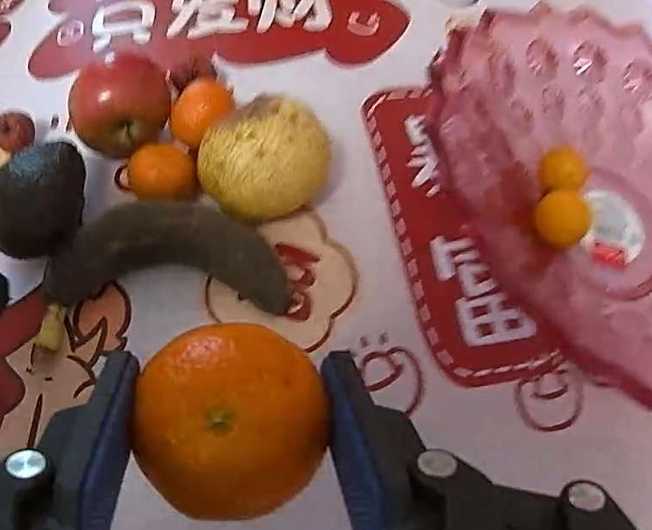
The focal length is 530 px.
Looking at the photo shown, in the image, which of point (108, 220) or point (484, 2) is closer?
point (108, 220)

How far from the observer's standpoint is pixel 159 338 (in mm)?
255

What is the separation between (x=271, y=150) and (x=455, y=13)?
0.26m

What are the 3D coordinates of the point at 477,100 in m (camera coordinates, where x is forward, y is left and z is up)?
(0.285, -0.091, 0.093)

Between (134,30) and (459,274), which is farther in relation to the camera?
(134,30)

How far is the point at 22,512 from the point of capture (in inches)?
2.48

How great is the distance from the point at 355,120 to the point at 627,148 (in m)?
0.20

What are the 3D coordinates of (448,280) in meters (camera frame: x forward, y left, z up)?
(0.279, -0.067, -0.009)

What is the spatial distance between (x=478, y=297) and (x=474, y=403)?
5.8cm

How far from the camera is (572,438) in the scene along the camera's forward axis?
0.782ft

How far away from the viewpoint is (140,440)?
0.10 meters

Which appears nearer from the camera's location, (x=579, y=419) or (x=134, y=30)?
(x=579, y=419)

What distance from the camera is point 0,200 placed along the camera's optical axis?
234 millimetres

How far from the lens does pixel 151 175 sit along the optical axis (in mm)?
268

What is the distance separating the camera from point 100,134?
276 mm

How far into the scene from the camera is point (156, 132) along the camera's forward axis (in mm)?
293

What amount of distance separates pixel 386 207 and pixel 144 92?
0.508 feet
